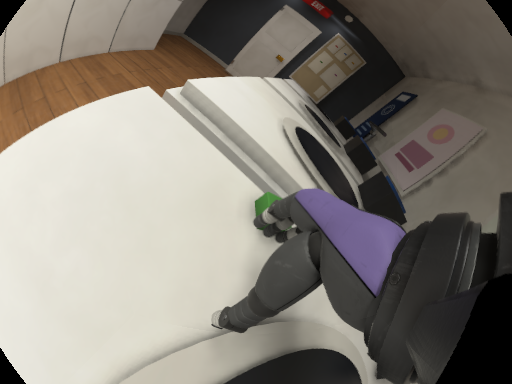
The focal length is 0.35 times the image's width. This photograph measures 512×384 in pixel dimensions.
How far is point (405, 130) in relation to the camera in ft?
5.311

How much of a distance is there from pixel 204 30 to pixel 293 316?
5.163 m

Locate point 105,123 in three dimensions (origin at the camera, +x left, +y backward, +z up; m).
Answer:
(0.222, -0.187, 0.101)

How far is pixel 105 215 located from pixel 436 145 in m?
2.051

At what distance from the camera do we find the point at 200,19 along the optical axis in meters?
2.842

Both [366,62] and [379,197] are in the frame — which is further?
[366,62]

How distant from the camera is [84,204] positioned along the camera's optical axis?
13.1 centimetres

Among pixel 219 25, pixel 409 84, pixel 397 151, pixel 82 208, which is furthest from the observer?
pixel 219 25

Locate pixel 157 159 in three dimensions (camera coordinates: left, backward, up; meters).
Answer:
(0.140, -0.228, 0.046)

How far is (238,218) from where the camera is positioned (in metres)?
0.276

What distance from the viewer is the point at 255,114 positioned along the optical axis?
54.5 centimetres

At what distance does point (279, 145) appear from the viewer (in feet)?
1.747

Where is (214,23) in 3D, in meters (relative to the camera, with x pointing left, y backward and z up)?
(0.986, -2.877, 4.005)

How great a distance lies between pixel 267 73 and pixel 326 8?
1.990 metres

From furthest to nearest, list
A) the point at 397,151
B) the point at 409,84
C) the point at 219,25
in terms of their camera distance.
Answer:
the point at 219,25
the point at 409,84
the point at 397,151

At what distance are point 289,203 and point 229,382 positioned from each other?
198mm

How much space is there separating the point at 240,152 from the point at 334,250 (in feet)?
1.408

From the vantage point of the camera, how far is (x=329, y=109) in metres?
3.477

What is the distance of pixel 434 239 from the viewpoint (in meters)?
0.030

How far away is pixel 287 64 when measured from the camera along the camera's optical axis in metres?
3.168

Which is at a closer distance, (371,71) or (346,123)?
(346,123)

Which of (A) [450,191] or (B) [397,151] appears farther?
(B) [397,151]

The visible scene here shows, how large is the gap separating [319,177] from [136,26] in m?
2.951
